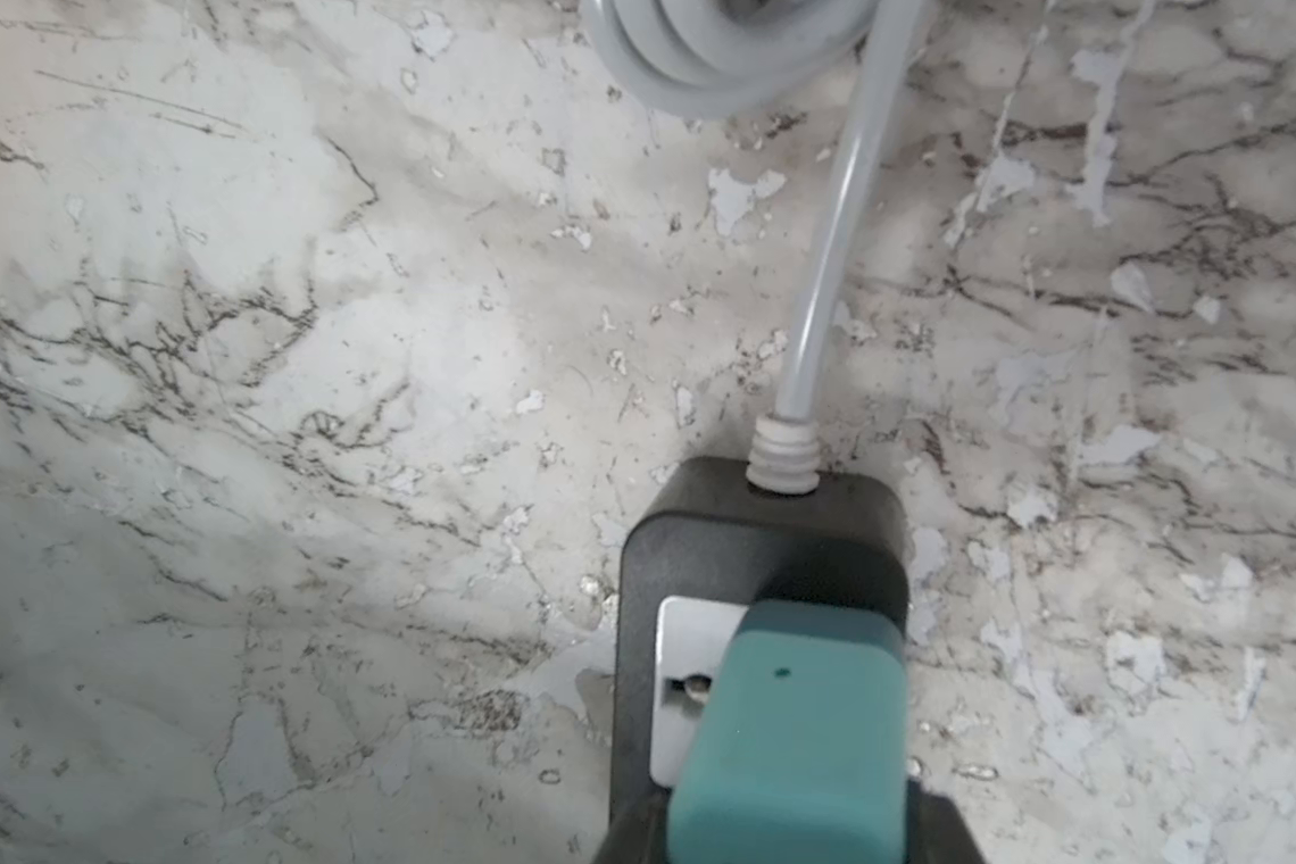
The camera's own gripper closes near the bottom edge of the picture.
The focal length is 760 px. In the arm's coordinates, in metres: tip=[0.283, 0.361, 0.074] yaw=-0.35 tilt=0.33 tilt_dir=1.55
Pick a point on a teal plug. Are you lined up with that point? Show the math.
Teal plug: pixel (790, 802)
Where the gripper would land: (801, 624)
Error right in the picture ≈ 0.004 m
Error up in the picture ≈ 0.016 m, ignoring height (the point only appears below the landing spot because of the viewpoint)
Picture right, in the arm's axes = (cos(yaw), sin(yaw)) = (cos(-0.35), sin(-0.35)) = (0.939, -0.343)
Picture up, in the arm's axes = (-sin(yaw), cos(yaw)) = (0.343, 0.939)
Move = error right × picture right + error up × picture up = 0.004 × (0.939, -0.343) + 0.016 × (0.343, 0.939) = (0.009, 0.014) m
New position = tip + move = (0.283, 0.361) + (0.009, 0.014) = (0.292, 0.375) m
Length of the move = √(0.009² + 0.014²) = 0.017 m
Lined up (within 0.02 m)? 0.017 < 0.02, so yes
